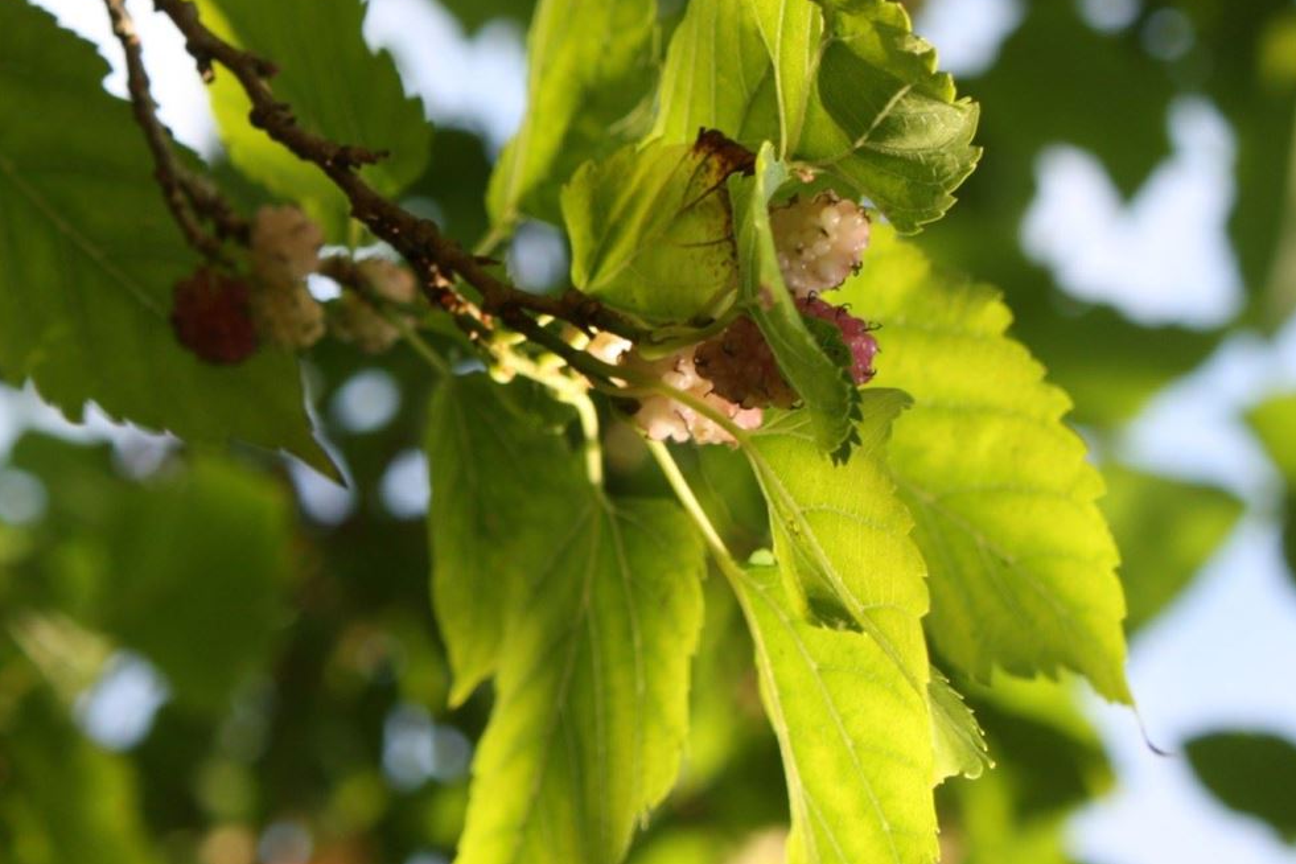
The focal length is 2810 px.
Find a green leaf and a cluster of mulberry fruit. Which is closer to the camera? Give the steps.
Green leaf: at (571, 733), depth ~ 40.1 cm
Cluster of mulberry fruit: at (744, 346), depth ~ 34.7 cm
Compare the depths: 34.7 < 40.1
Closer to the camera: cluster of mulberry fruit
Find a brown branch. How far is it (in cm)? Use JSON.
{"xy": [262, 98], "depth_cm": 37.2}
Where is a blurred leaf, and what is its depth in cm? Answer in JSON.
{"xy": [575, 32], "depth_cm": 41.6}
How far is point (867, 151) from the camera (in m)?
0.34
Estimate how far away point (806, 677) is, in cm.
36.1
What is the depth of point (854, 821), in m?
0.36
